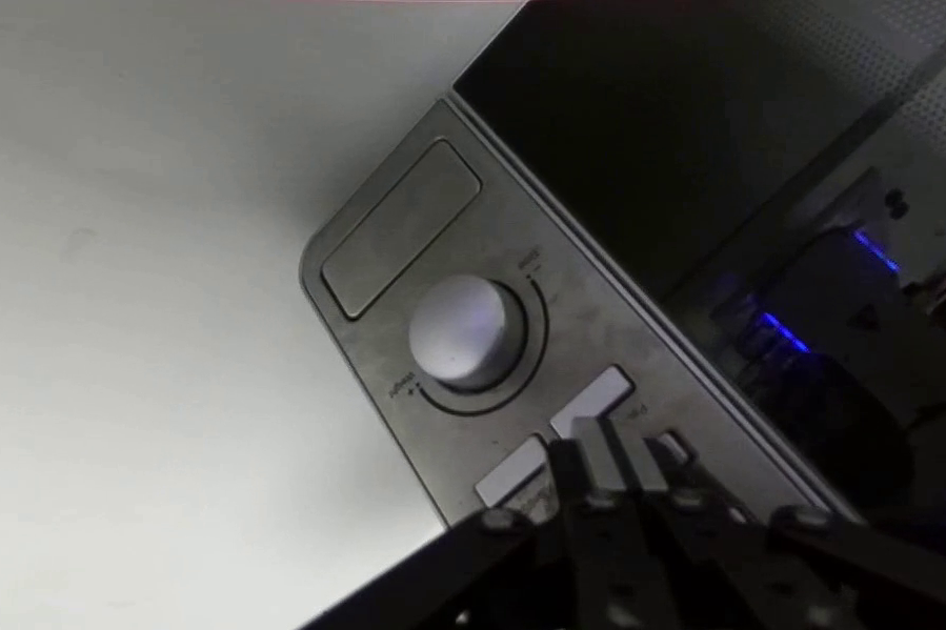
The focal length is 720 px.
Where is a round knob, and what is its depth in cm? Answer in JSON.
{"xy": [463, 330], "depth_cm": 19.1}
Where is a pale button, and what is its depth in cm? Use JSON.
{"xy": [587, 402], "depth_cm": 18.1}
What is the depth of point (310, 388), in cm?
32.9
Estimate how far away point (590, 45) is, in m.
0.206
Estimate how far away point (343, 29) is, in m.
0.208
